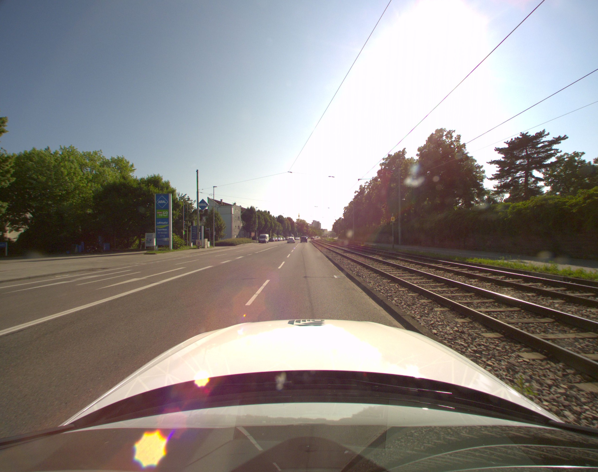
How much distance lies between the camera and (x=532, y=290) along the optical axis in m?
6.05

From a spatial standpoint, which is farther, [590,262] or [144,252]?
[144,252]

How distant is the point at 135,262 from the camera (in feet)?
55.2

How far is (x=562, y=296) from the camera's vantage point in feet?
17.7

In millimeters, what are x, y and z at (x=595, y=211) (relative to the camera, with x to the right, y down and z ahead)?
(13485, -1041, 10327)

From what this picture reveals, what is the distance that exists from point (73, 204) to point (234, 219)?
3788 cm

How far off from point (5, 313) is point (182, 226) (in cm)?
3293

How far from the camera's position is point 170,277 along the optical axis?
881cm

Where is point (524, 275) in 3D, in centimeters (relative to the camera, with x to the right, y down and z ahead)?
(835, 151, 845)

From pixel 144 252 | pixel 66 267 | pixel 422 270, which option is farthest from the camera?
pixel 144 252

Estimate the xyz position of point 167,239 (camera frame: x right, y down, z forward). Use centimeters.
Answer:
(-1623, 61, 2668)

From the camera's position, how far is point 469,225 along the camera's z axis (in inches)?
724

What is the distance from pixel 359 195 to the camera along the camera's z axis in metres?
63.8

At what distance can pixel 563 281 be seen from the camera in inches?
264

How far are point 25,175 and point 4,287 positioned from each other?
3400 centimetres

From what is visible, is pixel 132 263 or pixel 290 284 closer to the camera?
pixel 290 284

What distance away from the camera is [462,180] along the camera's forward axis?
88.5ft

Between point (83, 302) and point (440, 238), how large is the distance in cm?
2574

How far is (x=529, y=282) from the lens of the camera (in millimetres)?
7502

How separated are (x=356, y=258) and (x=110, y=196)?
32.2 m

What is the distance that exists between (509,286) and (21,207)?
48.5m

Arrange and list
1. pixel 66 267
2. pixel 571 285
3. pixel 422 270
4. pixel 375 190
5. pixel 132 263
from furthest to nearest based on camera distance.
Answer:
1. pixel 375 190
2. pixel 132 263
3. pixel 66 267
4. pixel 422 270
5. pixel 571 285

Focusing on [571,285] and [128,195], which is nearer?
[571,285]
